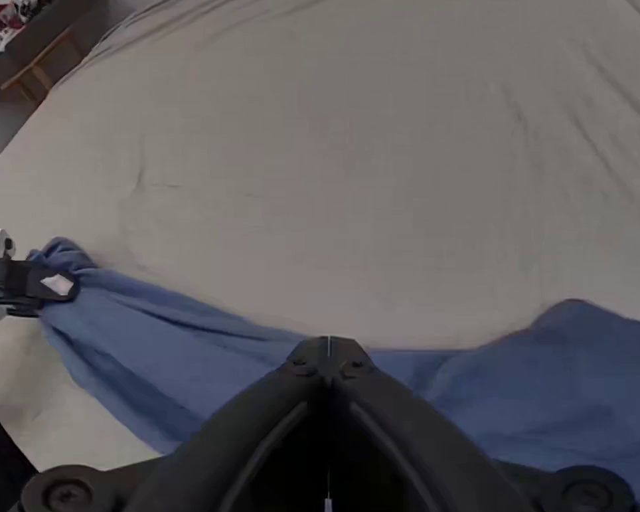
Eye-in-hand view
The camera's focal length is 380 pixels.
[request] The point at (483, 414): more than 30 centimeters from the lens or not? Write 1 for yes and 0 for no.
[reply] 0
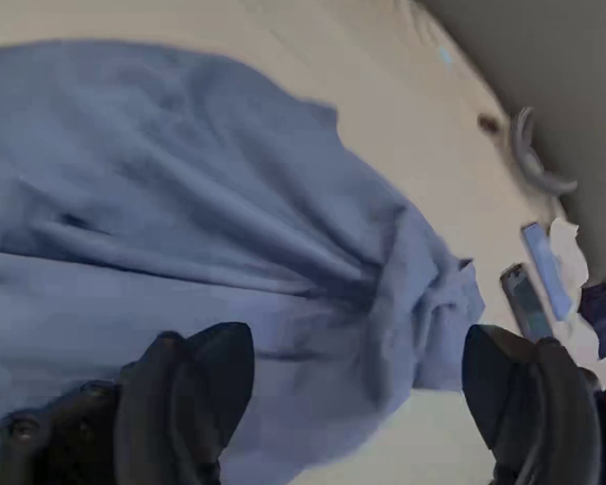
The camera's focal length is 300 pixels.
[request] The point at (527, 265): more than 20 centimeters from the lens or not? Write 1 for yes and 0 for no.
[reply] 1
